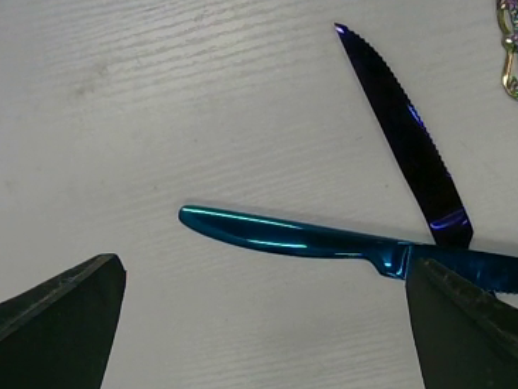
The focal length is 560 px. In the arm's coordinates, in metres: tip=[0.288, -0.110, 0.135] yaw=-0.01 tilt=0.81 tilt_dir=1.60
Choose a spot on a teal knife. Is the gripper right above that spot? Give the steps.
Teal knife: pixel (290, 236)
Where the gripper would land: (284, 223)
Offset right in the picture ~ 0.003 m
Offset up in the picture ~ -0.006 m
Picture right, in the arm's axes = (cos(yaw), sin(yaw)) = (cos(-0.01), sin(-0.01)) = (1.000, -0.010)
Picture up, in the arm's axes = (-sin(yaw), cos(yaw)) = (0.010, 1.000)
Move = offset right * picture right + offset up * picture up = 0.003 * (1.000, -0.010) + (-0.006) * (0.010, 1.000) = (0.003, -0.006) m
Target = tip + move = (0.288, -0.110) + (0.003, -0.006) = (0.291, -0.116) m
Length of the move = sqrt(0.003**2 + (-0.006)**2) = 0.007 m
Lined up (within 0.02 m)? 0.007 < 0.02, so yes
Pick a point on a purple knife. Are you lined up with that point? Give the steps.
Purple knife: pixel (404, 133)
Where the gripper would land: (284, 223)
Offset right in the picture ~ 0.056 m
Offset up in the picture ~ 0.044 m
Picture right, in the arm's axes = (cos(yaw), sin(yaw)) = (cos(-0.01), sin(-0.01)) = (1.000, -0.010)
Picture up, in the arm's axes = (-sin(yaw), cos(yaw)) = (0.010, 1.000)
Move = offset right * picture right + offset up * picture up = 0.056 * (1.000, -0.010) + 0.044 * (0.010, 1.000) = (0.056, 0.043) m
Target = tip + move = (0.288, -0.110) + (0.056, 0.043) = (0.344, -0.067) m
Length of the move = sqrt(0.056**2 + 0.043**2) = 0.071 m
Lined up (within 0.02 m)? 0.071 >= 0.02, so no
